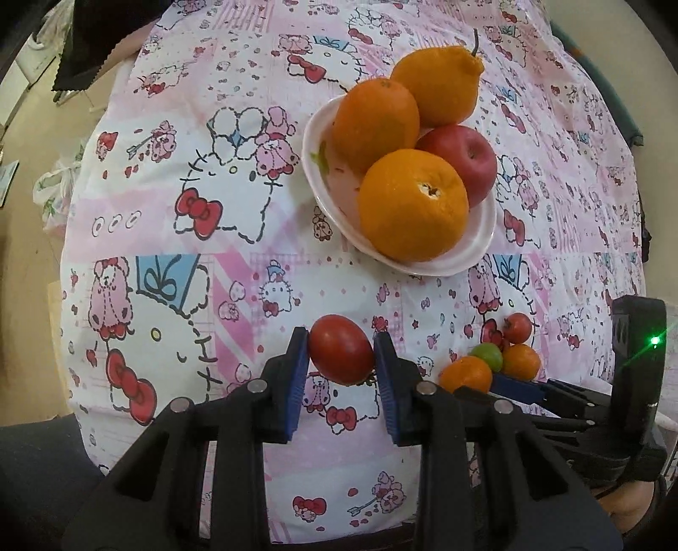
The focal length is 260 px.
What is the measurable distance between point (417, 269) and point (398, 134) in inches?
3.99

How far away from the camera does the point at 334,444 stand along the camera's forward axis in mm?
163

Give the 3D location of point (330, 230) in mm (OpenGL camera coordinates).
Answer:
(-8, 32, -200)

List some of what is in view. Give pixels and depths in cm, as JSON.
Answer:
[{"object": "glossy red tomato", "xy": [341, 348], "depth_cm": 10.8}]

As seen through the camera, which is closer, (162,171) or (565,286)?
(162,171)

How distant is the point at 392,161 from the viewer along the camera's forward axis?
0.154m

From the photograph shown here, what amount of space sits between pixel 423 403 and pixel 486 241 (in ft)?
0.651

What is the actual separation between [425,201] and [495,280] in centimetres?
15.7

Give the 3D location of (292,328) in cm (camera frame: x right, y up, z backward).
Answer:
(-3.3, -3.9, -17.7)

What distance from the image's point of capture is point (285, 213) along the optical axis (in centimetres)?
18.9

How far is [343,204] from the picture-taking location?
0.670 feet

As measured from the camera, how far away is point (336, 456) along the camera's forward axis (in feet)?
0.527

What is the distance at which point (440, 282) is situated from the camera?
22.1 cm

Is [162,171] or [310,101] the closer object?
[162,171]

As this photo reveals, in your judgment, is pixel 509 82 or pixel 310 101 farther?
pixel 509 82

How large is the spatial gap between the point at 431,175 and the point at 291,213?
0.104 meters

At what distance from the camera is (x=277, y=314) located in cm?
17.6

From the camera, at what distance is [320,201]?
0.177 meters
